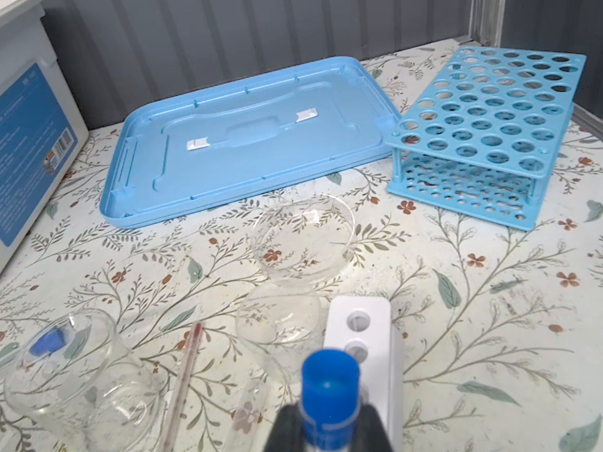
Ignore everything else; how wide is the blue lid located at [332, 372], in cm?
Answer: 1.2 centimeters.
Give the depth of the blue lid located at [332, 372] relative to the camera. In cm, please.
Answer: 8.5 centimeters.
